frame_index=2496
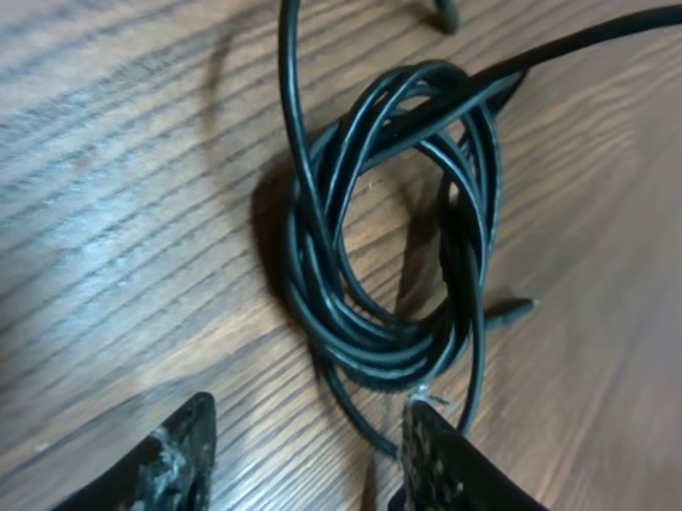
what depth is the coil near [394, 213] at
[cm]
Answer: 19 centimeters.
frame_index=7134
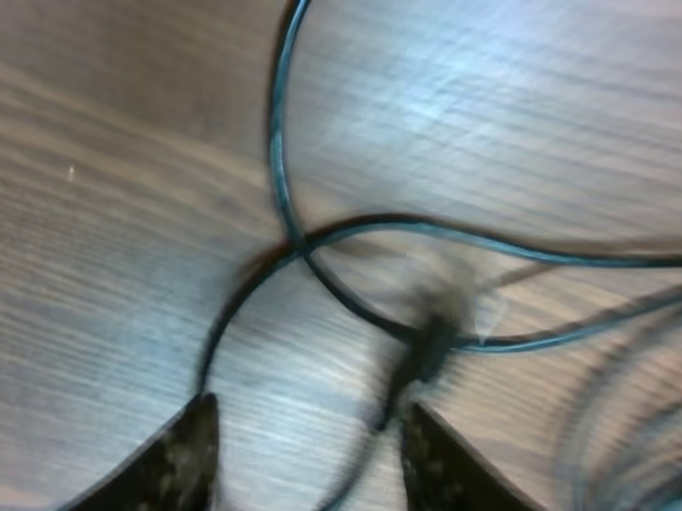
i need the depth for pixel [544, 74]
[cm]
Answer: 14 centimeters.
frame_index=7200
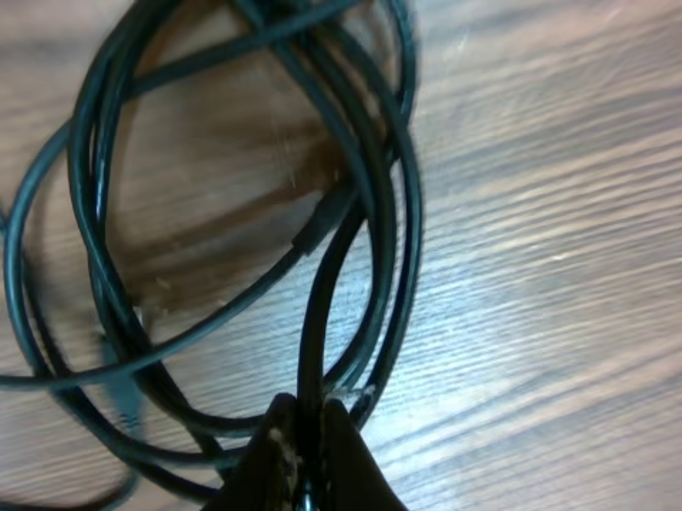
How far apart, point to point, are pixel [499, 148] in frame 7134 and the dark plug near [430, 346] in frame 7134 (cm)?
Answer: 7 centimeters.
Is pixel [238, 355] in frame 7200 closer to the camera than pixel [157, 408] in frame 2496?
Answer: No.
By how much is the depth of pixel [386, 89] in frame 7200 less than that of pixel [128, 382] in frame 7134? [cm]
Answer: 4 centimeters.
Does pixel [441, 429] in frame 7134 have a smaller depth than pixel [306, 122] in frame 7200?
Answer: Yes.
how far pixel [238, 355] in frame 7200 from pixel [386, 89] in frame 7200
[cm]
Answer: 10 centimeters.
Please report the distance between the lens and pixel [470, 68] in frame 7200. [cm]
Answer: 13 centimeters.
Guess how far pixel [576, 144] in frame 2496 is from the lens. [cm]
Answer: 29 centimeters.
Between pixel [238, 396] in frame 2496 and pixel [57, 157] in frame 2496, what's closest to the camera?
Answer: Pixel [57, 157] in frame 2496.
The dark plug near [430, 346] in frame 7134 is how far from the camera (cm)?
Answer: 17 centimeters.
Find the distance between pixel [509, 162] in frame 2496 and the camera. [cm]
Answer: 24 centimeters.
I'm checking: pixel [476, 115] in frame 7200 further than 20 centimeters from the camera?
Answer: No.
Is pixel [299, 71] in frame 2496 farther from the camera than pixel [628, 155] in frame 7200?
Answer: Yes.
